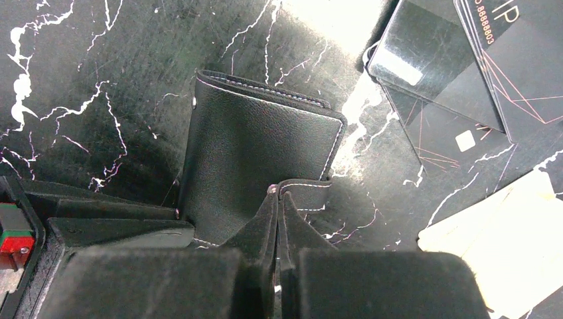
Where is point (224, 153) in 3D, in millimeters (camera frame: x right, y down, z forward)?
(-31, -5, 155)

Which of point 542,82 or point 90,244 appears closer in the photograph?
point 90,244

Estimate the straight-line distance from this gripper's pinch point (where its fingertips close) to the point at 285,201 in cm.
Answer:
1.8

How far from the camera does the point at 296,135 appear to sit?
0.152 meters

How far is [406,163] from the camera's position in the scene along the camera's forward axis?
0.573ft

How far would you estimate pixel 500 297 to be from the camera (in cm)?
19.7

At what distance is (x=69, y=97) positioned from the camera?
158 millimetres

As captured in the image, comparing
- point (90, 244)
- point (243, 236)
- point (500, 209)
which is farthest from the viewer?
point (500, 209)

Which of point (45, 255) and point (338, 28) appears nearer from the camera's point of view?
point (45, 255)

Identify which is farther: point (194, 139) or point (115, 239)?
point (194, 139)

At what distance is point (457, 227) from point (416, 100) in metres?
0.095

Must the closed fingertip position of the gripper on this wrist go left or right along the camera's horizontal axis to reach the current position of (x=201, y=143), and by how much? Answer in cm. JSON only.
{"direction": "left", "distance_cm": 4.1}

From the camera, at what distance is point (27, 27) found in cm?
14.4

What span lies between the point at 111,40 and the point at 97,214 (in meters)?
0.089

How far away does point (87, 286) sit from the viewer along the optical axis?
31mm

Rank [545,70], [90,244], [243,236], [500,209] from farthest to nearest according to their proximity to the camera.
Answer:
[500,209], [545,70], [90,244], [243,236]

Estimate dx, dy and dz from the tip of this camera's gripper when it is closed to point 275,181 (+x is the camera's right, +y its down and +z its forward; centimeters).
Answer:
(-0.2, -0.8, 1.3)

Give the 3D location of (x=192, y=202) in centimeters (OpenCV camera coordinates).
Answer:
(-5.3, 2.3, 16.9)

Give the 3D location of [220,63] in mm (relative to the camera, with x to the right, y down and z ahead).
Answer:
(-33, -52, 151)

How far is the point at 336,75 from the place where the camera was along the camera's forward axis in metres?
0.154

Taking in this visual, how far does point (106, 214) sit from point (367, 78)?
0.512 ft

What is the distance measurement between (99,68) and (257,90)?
0.280 ft

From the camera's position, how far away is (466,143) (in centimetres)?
16.7

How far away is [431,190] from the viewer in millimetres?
182

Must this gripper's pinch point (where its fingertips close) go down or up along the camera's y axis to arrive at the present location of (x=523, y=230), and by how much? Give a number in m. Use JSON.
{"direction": "down", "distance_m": 0.024}

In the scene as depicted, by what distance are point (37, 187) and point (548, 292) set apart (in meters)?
0.315

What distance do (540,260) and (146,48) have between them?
26.9cm
